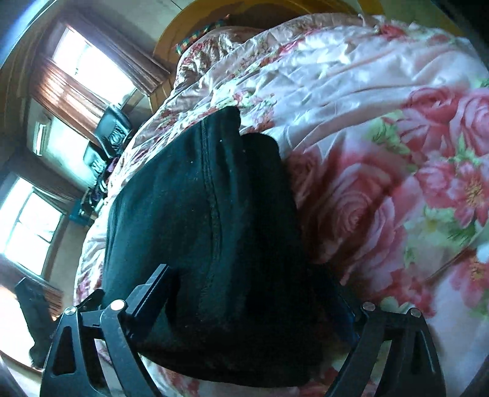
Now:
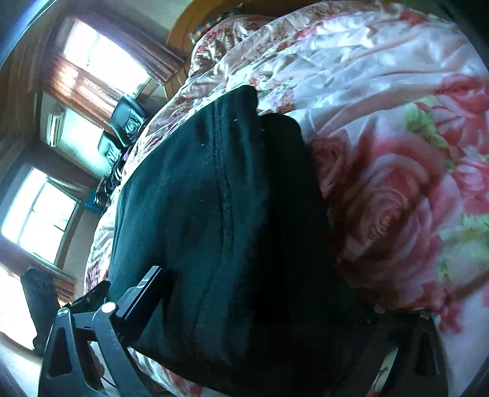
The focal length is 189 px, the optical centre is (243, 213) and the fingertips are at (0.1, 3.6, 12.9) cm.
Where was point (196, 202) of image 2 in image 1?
[188, 213]
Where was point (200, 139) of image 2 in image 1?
[189, 156]
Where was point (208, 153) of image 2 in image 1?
[197, 169]
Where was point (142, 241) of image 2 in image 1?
[138, 249]
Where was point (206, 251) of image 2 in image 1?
[199, 256]
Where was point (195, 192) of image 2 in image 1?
[186, 204]
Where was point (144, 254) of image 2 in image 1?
[140, 262]
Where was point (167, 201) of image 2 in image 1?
[161, 212]
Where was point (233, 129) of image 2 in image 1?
[219, 148]
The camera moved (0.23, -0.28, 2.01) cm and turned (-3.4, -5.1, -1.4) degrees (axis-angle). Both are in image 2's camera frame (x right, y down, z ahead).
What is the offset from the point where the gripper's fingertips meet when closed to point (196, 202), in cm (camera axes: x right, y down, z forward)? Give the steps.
Same point in image 1: (188, 213)
Lens distortion: too large to triangulate
Depth ≈ 11.1 cm
Right of the camera = (x − centre x) × depth ÷ focal length = (196 − 243) × 11.1 ÷ 189 = -2.8 cm
Down from the camera = (y − centre y) × depth ÷ focal length = (202 − 213) × 11.1 ÷ 189 = -0.6 cm
From the fingertips = (right, down, depth) − fingertips = (-2.8, -0.6, 11.1) − (0.1, 3.6, 12.9) = (-2.9, -4.2, -1.8) cm
Between the fingers? no
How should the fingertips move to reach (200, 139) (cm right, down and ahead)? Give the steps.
Same point in image 1: (189, 156)
Lens distortion: small
With the camera's turn undone = (189, 156) rotated by (3.4, 5.1, 1.4) degrees = (207, 144)
Shift in x = 207 − 200 = 7 px, too small to triangulate
Depth ≈ 13.3 cm
Right of the camera ≈ -3.2 cm
Down from the camera ≈ -5.7 cm
From the fingertips = (right, down, depth) − fingertips = (-3.2, -5.7, 13.3) − (0.1, 3.6, 12.9) = (-3.3, -9.3, 0.4) cm
Between the fingers? no
